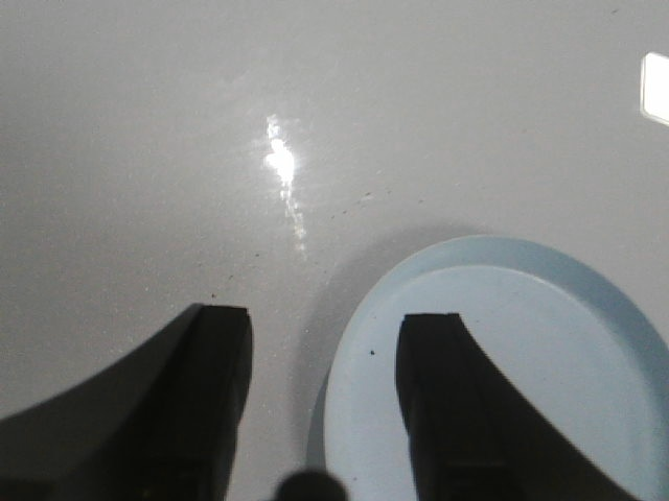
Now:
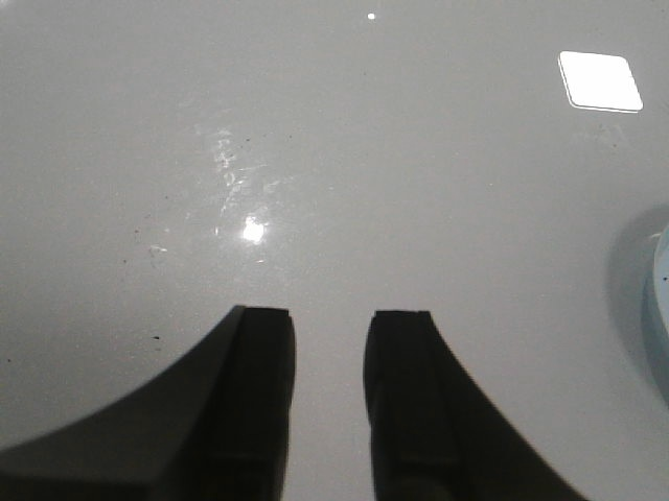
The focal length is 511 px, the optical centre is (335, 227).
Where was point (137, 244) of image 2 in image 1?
hidden
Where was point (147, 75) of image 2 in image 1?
[254, 69]
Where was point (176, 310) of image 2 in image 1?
hidden
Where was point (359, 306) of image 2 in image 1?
hidden
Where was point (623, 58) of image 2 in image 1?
out of view
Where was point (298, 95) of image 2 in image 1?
[434, 141]
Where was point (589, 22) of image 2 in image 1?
out of view
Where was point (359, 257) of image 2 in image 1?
hidden
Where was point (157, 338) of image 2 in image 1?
hidden
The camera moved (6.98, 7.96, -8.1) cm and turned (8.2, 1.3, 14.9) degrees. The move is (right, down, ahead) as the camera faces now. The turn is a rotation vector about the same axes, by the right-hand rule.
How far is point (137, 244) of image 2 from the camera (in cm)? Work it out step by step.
Same point in image 1: hidden, so can't triangulate
Estimated depth ≈ 31.0 cm
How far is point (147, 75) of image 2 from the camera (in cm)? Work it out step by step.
Same point in image 1: (254, 69)
Lens distortion: small
Without the rotation = (254, 69) rotated by (-8.2, -1.3, -14.9) degrees = (217, 172)
Disparity in y = 172 − 75 = 97 px
Pixels from centre = 172 − 227 = -55 px
Depth = (focal length × move down − pixels from centre × move ahead) ÷ disparity = (511 × 7.96 − (-55) × (-8.1)) ÷ 97 = (4067.56 − 445.5) ÷ 97 = 3622.06 ÷ 97 = 37.3 cm
